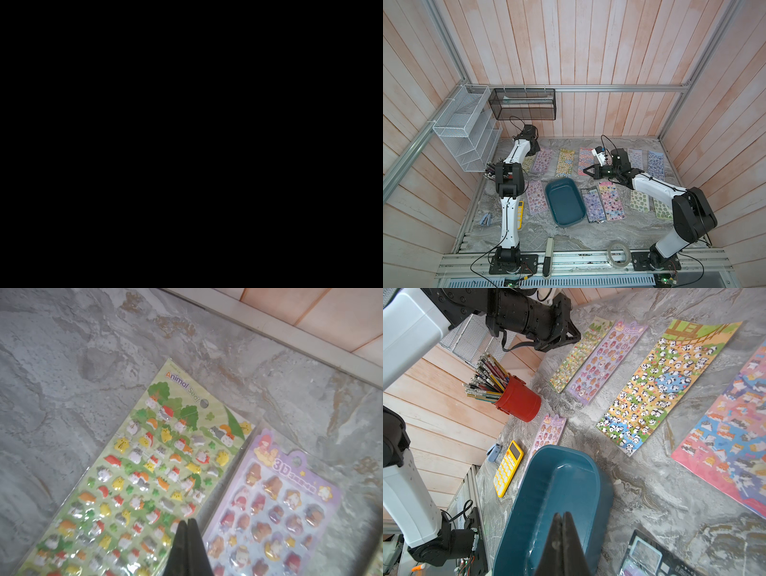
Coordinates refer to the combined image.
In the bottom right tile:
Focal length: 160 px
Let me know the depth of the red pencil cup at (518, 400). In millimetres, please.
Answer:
443 mm or so.
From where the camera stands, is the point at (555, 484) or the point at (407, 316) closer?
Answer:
the point at (407, 316)
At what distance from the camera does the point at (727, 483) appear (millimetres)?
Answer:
Its depth is about 186 mm.
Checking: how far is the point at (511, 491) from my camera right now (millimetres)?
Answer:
Approximately 432 mm.
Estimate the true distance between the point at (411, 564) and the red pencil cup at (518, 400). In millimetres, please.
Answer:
Roughly 843 mm in a straight line.
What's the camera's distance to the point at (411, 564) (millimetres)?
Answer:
Roughly 647 mm.
